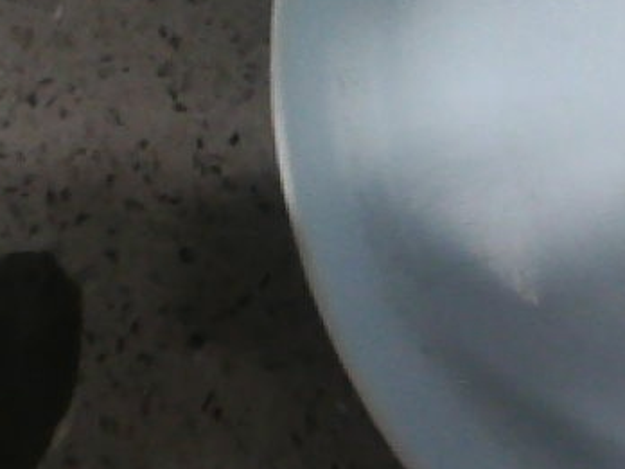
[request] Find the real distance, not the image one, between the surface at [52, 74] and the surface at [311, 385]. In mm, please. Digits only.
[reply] 64
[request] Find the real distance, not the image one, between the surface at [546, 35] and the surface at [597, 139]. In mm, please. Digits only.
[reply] 19
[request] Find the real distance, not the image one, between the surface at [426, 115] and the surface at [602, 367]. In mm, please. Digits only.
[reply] 50
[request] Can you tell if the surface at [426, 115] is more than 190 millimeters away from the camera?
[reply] no
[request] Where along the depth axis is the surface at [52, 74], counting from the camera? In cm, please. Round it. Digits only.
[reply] 14
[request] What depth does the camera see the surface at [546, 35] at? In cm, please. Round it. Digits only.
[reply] 14
